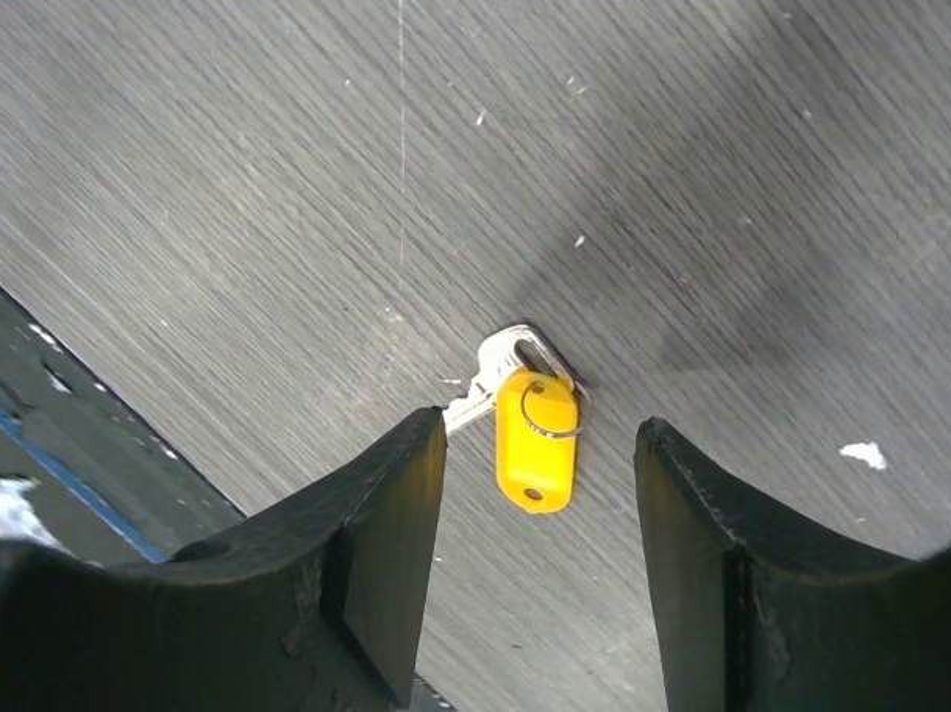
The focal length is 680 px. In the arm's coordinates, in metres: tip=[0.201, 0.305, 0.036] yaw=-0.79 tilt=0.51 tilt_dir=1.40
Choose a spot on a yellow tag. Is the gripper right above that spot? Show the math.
Yellow tag: pixel (533, 398)
Spot straight below the gripper: (566, 379)
Error right in the picture ~ -0.007 m
Error up in the picture ~ -0.004 m
Picture right, in the arm's axes = (cos(yaw), sin(yaw)) = (cos(-0.79), sin(-0.79)) = (0.704, -0.710)
Picture up, in the arm's axes = (-sin(yaw), cos(yaw)) = (0.710, 0.704)
Move = error right * picture right + error up * picture up = -0.007 * (0.704, -0.710) + (-0.004) * (0.710, 0.704) = (-0.008, 0.002) m
Goal = tip + move = (0.201, 0.305) + (-0.008, 0.002) = (0.193, 0.307) m
Distance to move = sqrt((-0.008)**2 + 0.002**2) = 0.008 m
Lined up (within 0.02 m)? 0.008 < 0.02, so yes
